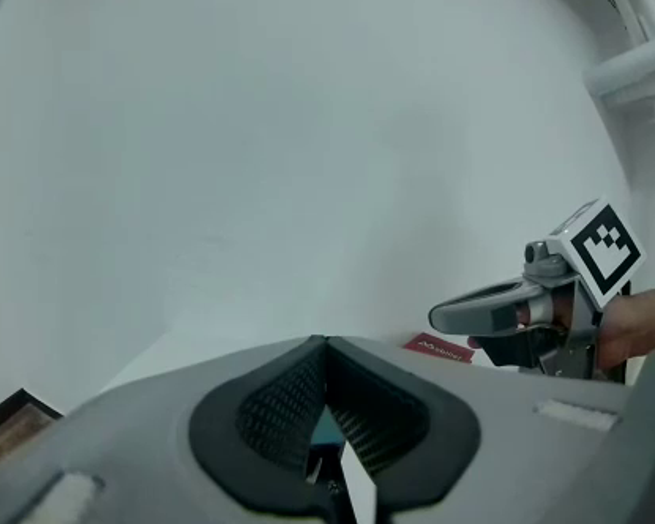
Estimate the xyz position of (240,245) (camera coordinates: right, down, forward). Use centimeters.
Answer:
(-23.6, -4.2, 62.3)

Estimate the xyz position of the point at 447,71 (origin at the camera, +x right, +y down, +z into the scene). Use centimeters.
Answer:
(40.0, -60.0, 57.5)

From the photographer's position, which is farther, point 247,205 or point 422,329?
point 422,329

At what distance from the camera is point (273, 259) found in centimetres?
64.0

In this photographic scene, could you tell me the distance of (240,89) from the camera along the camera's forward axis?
1.746 ft

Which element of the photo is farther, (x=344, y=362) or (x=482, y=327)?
(x=482, y=327)

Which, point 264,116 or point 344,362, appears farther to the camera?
point 264,116

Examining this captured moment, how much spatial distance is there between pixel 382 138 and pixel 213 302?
673 millimetres

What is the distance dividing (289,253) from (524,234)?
815 millimetres

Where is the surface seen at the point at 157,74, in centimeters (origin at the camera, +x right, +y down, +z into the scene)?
(-52.4, -55.1, 48.6)

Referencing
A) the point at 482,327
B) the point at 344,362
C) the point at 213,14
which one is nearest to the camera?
the point at 344,362

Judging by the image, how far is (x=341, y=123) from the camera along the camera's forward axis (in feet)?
1.911

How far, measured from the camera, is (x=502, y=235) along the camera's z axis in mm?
704

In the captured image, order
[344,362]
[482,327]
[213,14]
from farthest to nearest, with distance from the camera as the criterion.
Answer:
[213,14]
[482,327]
[344,362]

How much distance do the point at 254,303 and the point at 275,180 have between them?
34.8cm

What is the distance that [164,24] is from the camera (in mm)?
443

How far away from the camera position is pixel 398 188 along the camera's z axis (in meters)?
0.634

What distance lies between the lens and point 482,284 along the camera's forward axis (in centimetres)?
72.5

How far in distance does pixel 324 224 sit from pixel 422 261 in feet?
1.018

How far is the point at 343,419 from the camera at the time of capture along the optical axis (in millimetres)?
96

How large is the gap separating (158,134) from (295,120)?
40.7 centimetres

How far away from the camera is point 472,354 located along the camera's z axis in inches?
23.59

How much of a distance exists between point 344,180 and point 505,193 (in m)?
0.561
